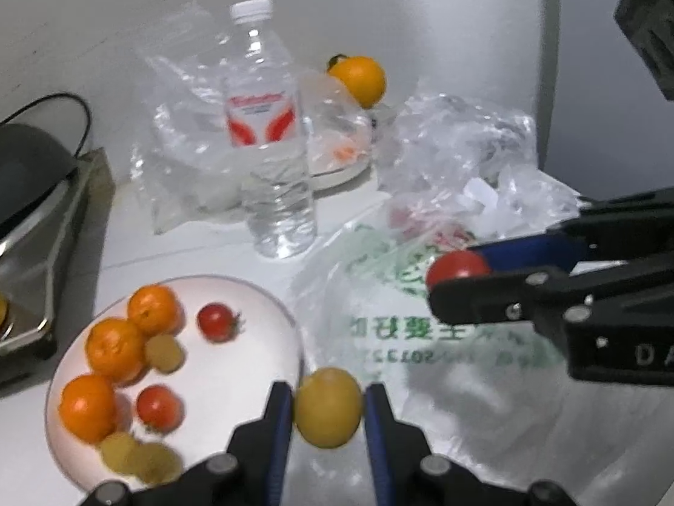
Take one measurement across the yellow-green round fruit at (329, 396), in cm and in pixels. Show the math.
Physical size ~ 2.7 cm
Edges: (329, 367), (329, 449)
Apparent size = 449 - 367 = 82 px
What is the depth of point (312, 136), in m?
0.393
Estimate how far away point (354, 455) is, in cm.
19.2
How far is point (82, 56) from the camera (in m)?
0.390
